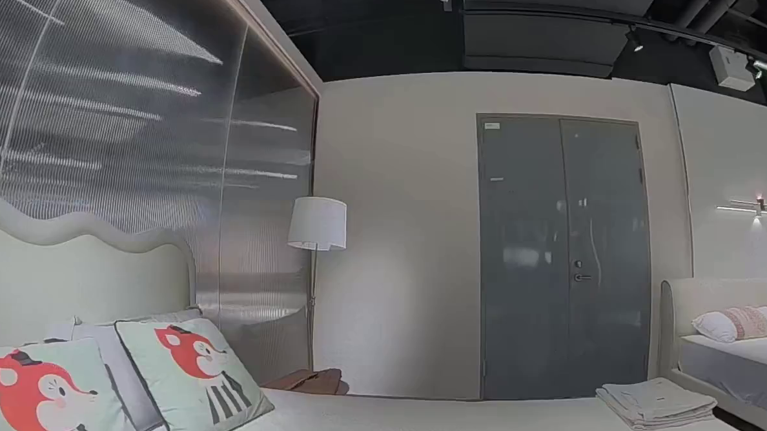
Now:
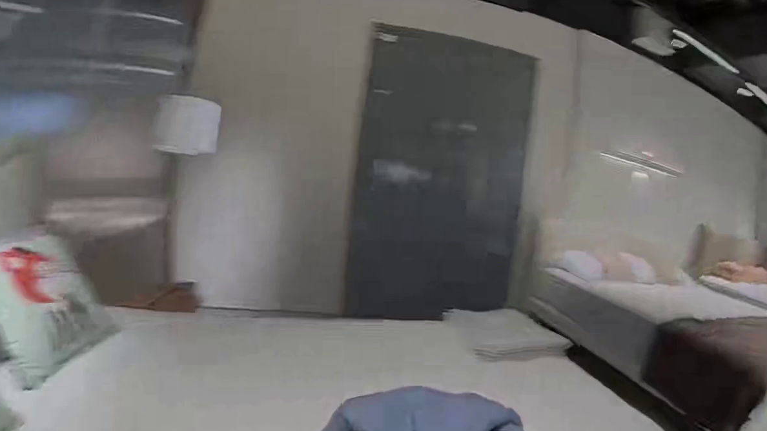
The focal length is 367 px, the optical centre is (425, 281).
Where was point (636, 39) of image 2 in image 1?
[722, 81]
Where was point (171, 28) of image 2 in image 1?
[288, 135]
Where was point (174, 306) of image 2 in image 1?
[324, 390]
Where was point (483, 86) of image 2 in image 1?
[592, 160]
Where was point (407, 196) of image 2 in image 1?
[537, 279]
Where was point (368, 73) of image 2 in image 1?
[483, 164]
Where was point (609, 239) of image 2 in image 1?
[738, 294]
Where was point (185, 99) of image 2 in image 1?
[313, 199]
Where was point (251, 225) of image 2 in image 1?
[388, 318]
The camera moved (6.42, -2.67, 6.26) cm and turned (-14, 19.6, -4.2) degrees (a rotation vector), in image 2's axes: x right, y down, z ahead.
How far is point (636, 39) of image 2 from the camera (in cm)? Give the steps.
In image 1: (722, 81)
Lens distortion: too large to triangulate
Depth by eye ~ 284.1 cm
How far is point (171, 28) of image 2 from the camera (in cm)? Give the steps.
In image 1: (288, 135)
Lens distortion: too large to triangulate
Depth by eye ~ 169.0 cm
